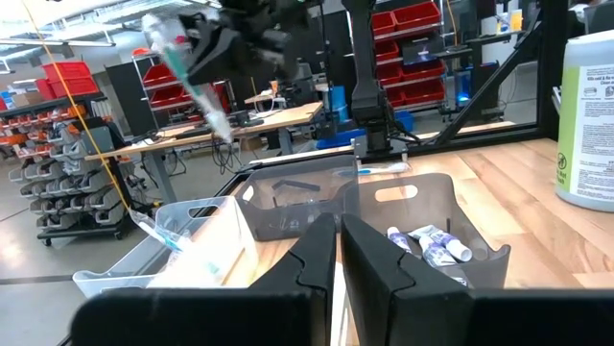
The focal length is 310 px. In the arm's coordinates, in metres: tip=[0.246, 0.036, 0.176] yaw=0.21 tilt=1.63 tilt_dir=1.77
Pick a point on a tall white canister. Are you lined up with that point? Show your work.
Tall white canister: at (585, 162)
Spot straight below the gripper: below the picture
Offset right in the picture ≈ 0.326 m
Offset up in the picture ≈ 0.280 m
Picture right, in the arm's axes = (cos(yaw), sin(yaw)) = (cos(0.21), sin(0.21)) = (0.978, 0.208)
Picture up, in the arm's axes = (-sin(yaw), cos(yaw)) = (-0.208, 0.978)
Move = offset right · picture right + offset up · picture up = 0.326 · (0.978, 0.208) + 0.280 · (-0.208, 0.978) = (0.261, 0.342) m
Goal = tip + move = (0.246, 0.036) + (0.261, 0.342) = (0.507, 0.378) m
Distance to move = √(0.261² + 0.342²) = 0.430 m
Lined up (within 0.02 m)? 0.430 ≥ 0.02, so no
